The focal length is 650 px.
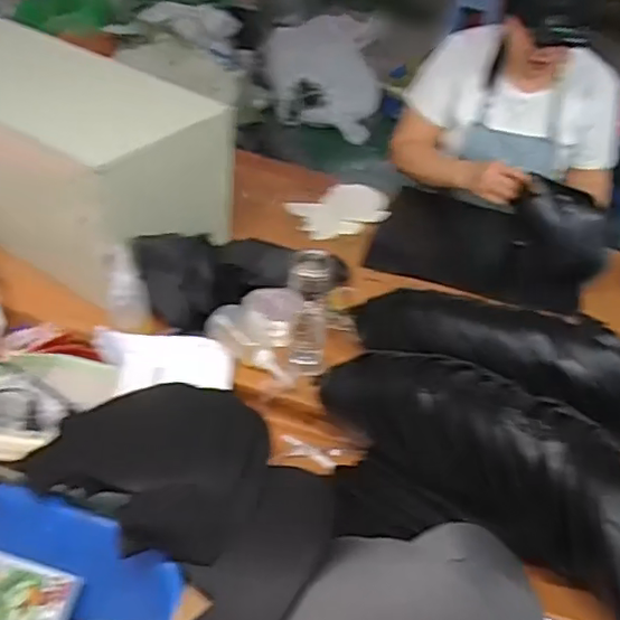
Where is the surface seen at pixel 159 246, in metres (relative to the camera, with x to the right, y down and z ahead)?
(-0.230, -0.097, 0.996)

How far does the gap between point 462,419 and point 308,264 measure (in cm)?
30.1

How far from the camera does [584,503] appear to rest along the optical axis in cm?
75.4

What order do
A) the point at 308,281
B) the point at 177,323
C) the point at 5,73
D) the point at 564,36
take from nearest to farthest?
1. the point at 308,281
2. the point at 177,323
3. the point at 564,36
4. the point at 5,73

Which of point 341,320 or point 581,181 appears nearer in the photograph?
point 341,320

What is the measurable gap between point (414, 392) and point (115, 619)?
17.46 inches

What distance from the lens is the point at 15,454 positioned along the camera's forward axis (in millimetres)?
781

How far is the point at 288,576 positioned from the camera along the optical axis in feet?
2.114

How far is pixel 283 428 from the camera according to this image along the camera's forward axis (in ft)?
3.180

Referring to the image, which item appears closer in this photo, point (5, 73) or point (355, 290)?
point (355, 290)

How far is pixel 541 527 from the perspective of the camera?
77.3cm

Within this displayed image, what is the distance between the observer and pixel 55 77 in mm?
1393

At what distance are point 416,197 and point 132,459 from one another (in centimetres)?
97.5

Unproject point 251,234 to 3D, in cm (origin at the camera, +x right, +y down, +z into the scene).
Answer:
(-11.6, -14.9, 128.5)

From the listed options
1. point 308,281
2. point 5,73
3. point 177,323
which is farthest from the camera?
point 5,73

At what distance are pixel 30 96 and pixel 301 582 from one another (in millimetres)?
1200

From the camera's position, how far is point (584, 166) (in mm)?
1440

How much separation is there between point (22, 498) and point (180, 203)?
50.9cm

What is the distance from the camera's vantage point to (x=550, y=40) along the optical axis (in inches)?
45.27

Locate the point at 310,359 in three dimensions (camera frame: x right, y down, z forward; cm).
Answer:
(0.1, 8.0, 105.0)

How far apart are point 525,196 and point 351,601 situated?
881mm

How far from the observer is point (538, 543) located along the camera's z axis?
0.776 metres
